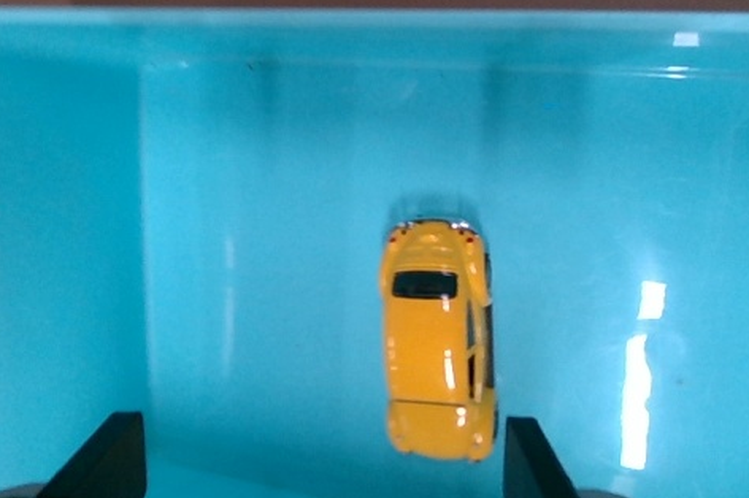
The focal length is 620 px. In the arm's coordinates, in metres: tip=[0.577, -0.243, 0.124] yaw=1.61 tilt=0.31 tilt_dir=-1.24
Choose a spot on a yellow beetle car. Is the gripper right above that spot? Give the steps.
Yellow beetle car: at (435, 264)
Spot straight below the gripper: (405, 313)
Gap right in the image ≈ 0.012 m
Gap up in the image ≈ 0.021 m
Image right, in the arm's axes = (cos(yaw), sin(yaw)) = (cos(1.61), sin(1.61)) = (-0.039, 0.999)
Image up, in the arm's axes = (-sin(yaw), cos(yaw)) = (-0.999, -0.039)
Move = gap right × image right + gap up × image up = 0.012 × (-0.039, 0.999) + 0.021 × (-0.999, -0.039) = (-0.021, 0.011) m
Target = tip + move = (0.577, -0.243) + (-0.021, 0.011) = (0.556, -0.232) m
Length of the move = √((-0.021)² + 0.011²) = 0.024 m
Lined up (within 0.02 m)? 0.024 ≥ 0.02, so no
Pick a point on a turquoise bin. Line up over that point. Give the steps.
Turquoise bin: at (173, 187)
Spot straight below the gripper: (405, 313)
Gap right in the image ≈ -0.125 m
Gap up in the image ≈ 0.041 m
Image right, in the arm's axes = (cos(yaw), sin(yaw)) = (cos(1.61), sin(1.61)) = (-0.039, 0.999)
Image up, in the arm's axes = (-sin(yaw), cos(yaw)) = (-0.999, -0.039)
Move = gap right × image right + gap up × image up = -0.125 × (-0.039, 0.999) + 0.041 × (-0.999, -0.039) = (-0.036, -0.126) m
Target = tip + move = (0.577, -0.243) + (-0.036, -0.126) = (0.541, -0.369) m
Length of the move = √((-0.036)² + (-0.126)²) = 0.131 m
Lined up to begin with (within 0.02 m)? 0.131 ≥ 0.02, so no
